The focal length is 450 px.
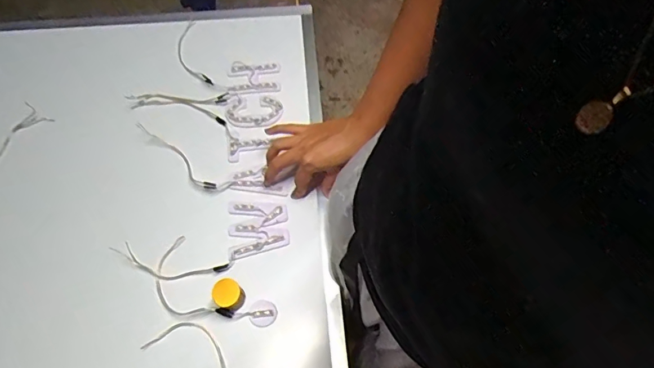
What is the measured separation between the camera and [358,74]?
1720mm

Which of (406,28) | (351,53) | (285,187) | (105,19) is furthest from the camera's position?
(351,53)

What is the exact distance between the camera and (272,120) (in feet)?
2.234

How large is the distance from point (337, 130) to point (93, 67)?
59.1 cm

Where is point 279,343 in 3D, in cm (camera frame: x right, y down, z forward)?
(-5.9, 19.8, 55.7)

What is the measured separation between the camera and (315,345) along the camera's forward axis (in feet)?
1.838

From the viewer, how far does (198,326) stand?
560 millimetres

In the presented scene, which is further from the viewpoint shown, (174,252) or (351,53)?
(351,53)

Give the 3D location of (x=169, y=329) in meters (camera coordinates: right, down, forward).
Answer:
(-0.196, 0.181, 0.562)

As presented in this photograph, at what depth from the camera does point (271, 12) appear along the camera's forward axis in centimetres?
77.5

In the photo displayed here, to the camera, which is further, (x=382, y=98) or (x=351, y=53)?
(x=351, y=53)

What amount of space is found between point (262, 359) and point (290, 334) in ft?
0.148

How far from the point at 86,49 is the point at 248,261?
0.530 metres

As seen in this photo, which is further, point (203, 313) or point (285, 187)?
point (285, 187)

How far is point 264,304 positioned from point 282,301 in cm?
2.3

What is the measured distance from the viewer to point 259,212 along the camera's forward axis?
61.8 centimetres

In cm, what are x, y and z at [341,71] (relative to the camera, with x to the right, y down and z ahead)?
(5.2, -42.0, 167.5)

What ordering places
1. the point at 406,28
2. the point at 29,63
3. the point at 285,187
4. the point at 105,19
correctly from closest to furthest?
the point at 406,28 < the point at 285,187 < the point at 105,19 < the point at 29,63

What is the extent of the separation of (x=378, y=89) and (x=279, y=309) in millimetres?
302

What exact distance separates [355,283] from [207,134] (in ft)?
1.417

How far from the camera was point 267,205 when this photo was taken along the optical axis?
62.2 centimetres

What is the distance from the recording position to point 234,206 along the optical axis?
0.619 m

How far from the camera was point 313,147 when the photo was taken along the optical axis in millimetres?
564
